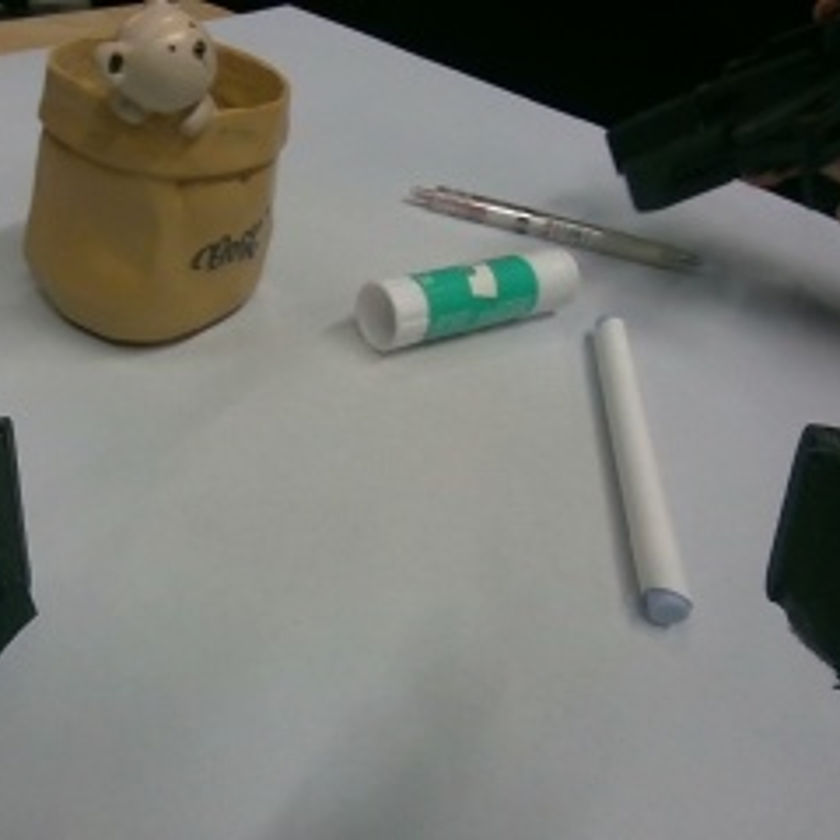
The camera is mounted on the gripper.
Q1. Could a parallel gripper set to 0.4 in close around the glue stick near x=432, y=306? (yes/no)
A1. no

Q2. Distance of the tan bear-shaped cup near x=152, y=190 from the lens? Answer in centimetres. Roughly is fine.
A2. 22

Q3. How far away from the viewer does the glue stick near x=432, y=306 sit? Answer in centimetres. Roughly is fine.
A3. 27

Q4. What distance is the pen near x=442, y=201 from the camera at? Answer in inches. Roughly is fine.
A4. 15

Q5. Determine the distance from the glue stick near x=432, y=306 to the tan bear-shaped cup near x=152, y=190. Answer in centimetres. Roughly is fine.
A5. 11

